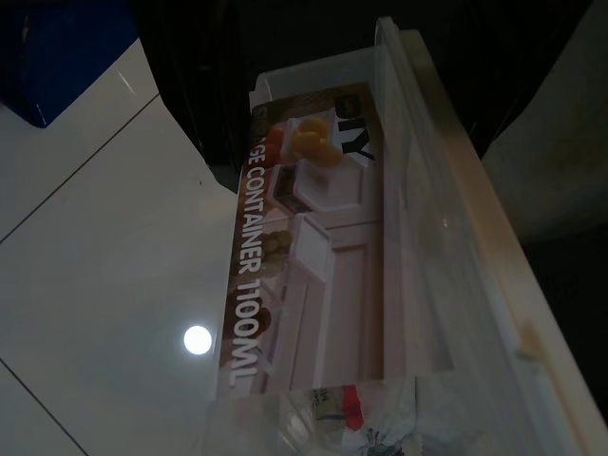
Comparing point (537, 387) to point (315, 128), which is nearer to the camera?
point (537, 387)

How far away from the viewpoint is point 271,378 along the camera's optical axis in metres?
0.073

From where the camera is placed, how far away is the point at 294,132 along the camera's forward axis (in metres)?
0.102

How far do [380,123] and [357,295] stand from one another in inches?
1.95

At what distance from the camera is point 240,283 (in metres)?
0.082

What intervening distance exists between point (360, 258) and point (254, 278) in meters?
0.024

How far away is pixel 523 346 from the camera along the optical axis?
0.221 feet

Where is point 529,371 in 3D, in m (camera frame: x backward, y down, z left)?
(-0.066, 0.026, -0.039)

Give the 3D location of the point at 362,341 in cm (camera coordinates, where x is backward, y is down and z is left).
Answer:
(-7.8, 2.4, -1.2)

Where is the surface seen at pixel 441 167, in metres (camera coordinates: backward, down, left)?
(-0.074, -0.011, -0.026)

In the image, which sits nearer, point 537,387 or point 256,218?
point 537,387

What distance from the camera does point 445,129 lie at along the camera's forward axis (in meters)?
0.075

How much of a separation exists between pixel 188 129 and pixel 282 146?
0.025 metres

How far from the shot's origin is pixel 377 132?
10.2 cm

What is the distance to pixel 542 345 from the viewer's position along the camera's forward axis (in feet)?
0.219

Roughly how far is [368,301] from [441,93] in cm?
4.6

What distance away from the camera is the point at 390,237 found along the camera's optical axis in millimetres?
90

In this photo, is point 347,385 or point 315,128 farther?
point 315,128

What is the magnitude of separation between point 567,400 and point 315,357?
0.043 metres

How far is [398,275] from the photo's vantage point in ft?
0.292
